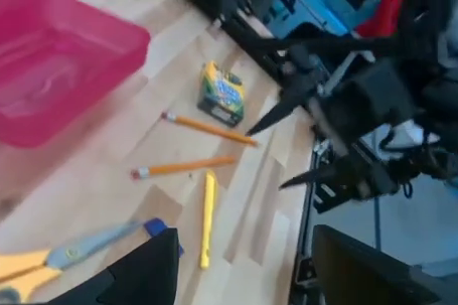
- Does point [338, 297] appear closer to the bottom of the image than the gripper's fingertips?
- Yes
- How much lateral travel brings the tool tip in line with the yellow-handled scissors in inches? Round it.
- Left: 7 inches
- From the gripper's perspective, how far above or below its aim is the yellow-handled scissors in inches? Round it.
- Down: 4 inches
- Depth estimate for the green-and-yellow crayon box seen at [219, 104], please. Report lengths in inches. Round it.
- 20 inches
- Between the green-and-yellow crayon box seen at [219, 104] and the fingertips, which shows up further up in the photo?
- The green-and-yellow crayon box seen at [219, 104]
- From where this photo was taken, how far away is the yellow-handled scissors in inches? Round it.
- 10 inches
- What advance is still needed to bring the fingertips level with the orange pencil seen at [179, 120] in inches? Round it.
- 15 inches
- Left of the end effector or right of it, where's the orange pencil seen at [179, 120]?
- Left
